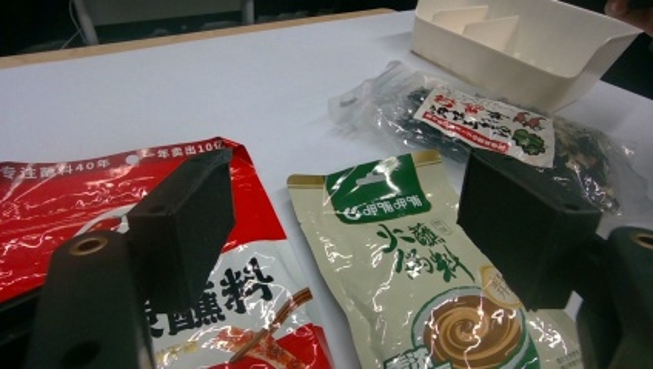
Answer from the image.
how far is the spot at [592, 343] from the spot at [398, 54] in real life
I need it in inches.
~18.5 in

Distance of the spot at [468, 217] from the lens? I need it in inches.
Somewhere near 4.2 in.

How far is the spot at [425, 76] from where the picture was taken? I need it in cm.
Maybe 41.9 cm.

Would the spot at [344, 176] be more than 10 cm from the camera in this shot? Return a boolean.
True

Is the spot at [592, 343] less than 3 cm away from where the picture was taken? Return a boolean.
False

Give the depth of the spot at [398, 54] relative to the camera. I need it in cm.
Maybe 47.8 cm.

